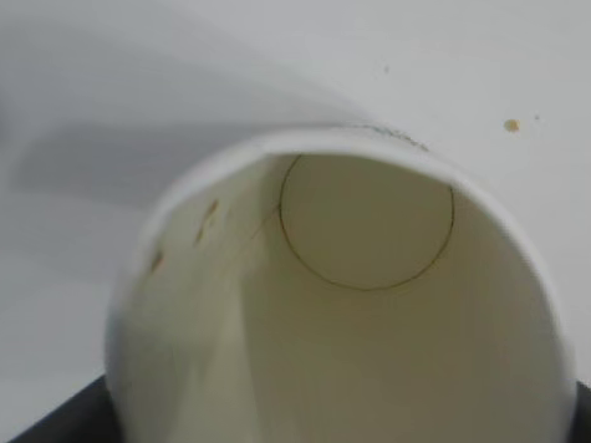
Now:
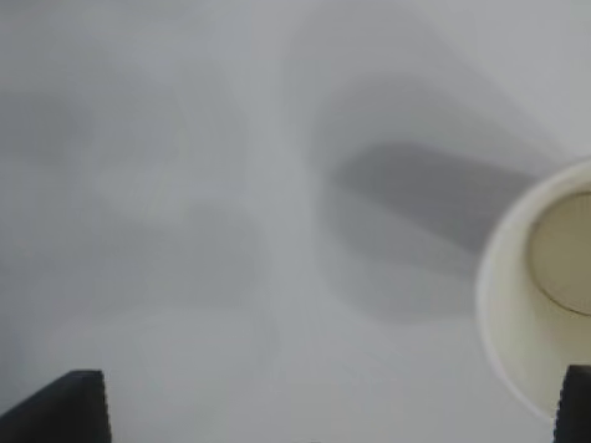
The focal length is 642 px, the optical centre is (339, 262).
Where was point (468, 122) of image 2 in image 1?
[242, 98]
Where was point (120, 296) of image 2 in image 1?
out of view
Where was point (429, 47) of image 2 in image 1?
[161, 13]
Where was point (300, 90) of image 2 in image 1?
[20, 108]
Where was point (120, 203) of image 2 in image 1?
out of view
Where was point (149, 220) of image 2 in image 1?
out of view
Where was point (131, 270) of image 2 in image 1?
out of view
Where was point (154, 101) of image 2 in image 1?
out of view
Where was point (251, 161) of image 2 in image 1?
out of view
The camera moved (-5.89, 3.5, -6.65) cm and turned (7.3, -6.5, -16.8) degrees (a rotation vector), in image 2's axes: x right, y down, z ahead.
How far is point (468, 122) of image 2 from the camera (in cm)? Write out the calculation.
Same point in image 1: (242, 98)
Lens distortion: small
With the camera's turn undone = (242, 98) rotated by (-7.3, 6.5, 16.8) degrees = (354, 173)
Parallax in x = 354 - 468 = -114 px
Pixels from centre = 354 - 339 = 15 px
Depth = (focal length * move right - pixels from centre * move ahead) / parallax = (642 * (-5.89) - 15 * (-6.65)) / (-114) = (-3781.38 - (-99.75)) / (-114) = -3681.63 / (-114) = 32.3 cm
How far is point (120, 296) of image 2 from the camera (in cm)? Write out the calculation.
Same point in image 1: out of view, so can't triangulate
Depth by eye: about 40.8 cm
